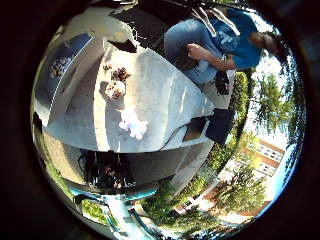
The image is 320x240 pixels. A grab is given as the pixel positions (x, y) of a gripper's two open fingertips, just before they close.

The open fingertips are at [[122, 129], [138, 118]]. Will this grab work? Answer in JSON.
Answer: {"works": true}

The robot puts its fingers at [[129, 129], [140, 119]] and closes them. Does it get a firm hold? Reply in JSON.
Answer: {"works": true}

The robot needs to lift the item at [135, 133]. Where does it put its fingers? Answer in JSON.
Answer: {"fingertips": [[123, 130], [139, 118]]}

